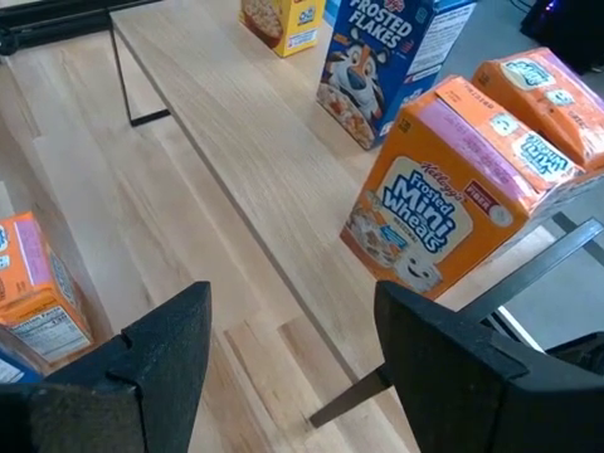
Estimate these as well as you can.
The side offset from the fingertips to the orange cereal box at (526, 81) works out to 0.118 metres right.
From the end effector fingertips to the yellow cereal box at (283, 20) it is 0.315 metres.
To center on the blue cereal box at (395, 35), the arm must translate right.
In the wrist camera image, the vertical offset of the orange cereal box at (526, 81) from the gripper's pointing line is 0.053 metres up.
The along-axis distance from the fingertips to the blue cereal box at (395, 35) works out to 0.188 metres.
The orange cereal box at (526, 81) is at a depth of 0.195 metres.
